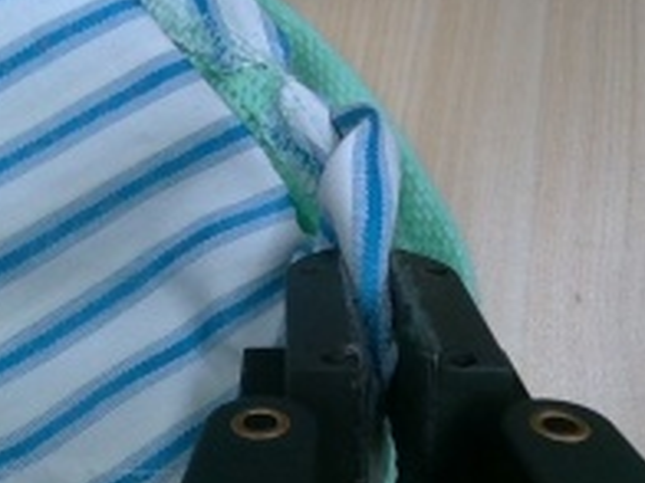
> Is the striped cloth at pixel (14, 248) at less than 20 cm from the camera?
Yes
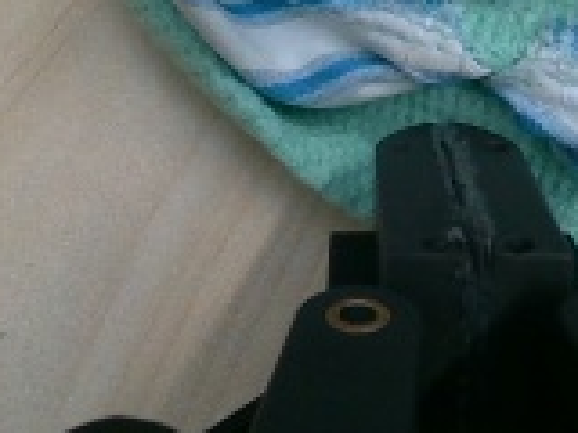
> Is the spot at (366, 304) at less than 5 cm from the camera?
No
